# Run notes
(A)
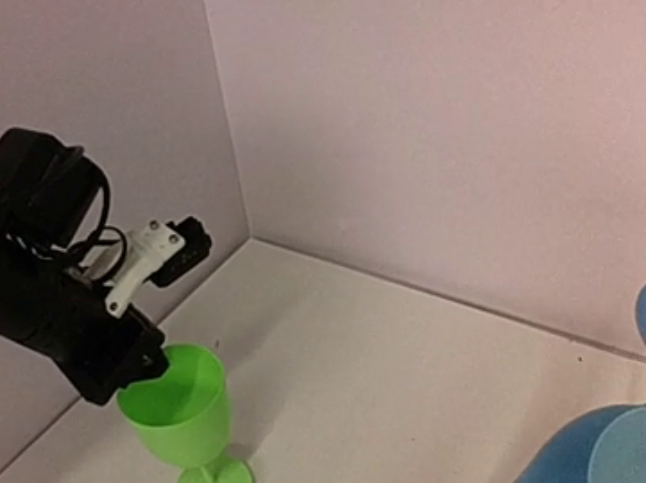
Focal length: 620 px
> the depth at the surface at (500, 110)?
24.0 in
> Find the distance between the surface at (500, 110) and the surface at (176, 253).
14.5 in
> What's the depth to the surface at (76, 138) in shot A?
23.3 in
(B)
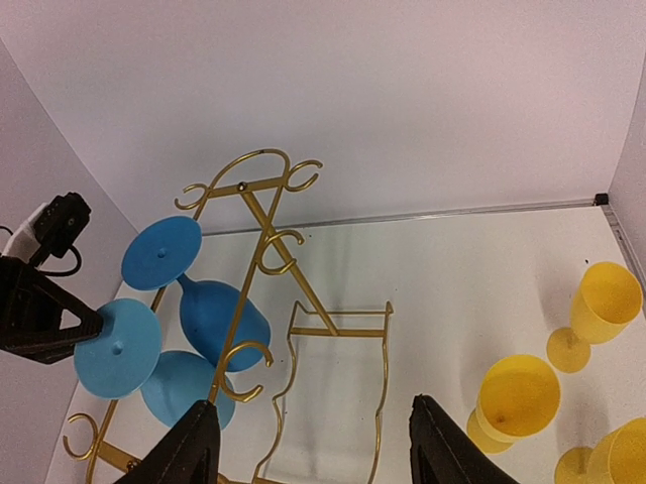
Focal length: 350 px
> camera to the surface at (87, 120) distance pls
23.3 in
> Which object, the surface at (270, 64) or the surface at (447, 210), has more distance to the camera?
The surface at (447, 210)
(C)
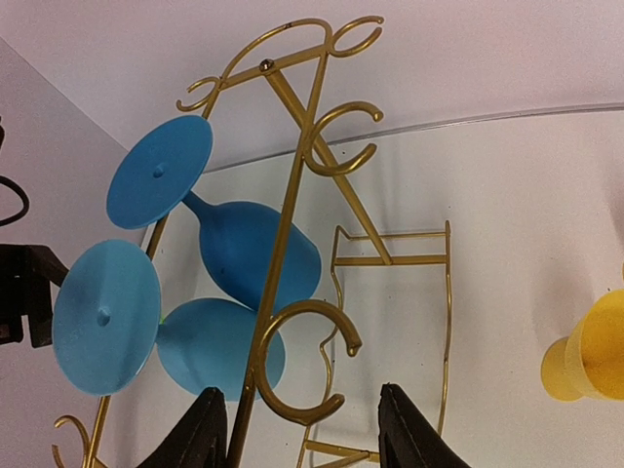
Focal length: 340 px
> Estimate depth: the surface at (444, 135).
19.9 in
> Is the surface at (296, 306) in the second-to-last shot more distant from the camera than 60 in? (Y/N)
N
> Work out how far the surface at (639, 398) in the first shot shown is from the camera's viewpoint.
24.0 in
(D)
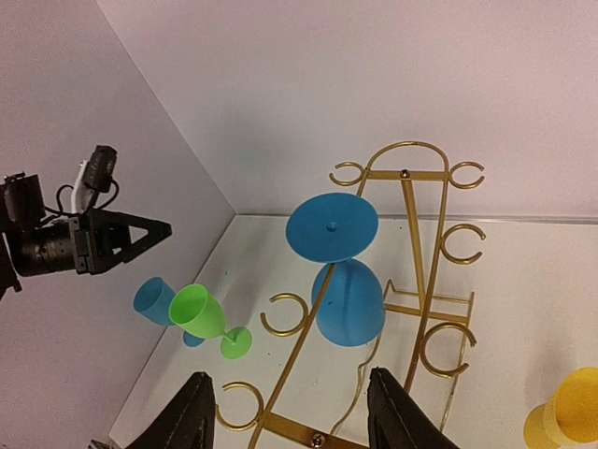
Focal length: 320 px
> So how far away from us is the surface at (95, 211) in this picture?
11.3 in
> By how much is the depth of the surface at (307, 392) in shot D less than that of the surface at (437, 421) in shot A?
4.5 in
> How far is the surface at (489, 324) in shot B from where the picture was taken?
18.8 in
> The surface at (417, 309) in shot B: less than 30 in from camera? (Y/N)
Y
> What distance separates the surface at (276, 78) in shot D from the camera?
22.0 in
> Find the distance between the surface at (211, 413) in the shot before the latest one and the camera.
3.1 in
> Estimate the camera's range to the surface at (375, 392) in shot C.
14.7 in
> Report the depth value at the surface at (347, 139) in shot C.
23.7 in
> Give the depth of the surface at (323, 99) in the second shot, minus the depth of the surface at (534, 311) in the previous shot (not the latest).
7.7 in
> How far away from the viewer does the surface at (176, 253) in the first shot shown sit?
16.9 in
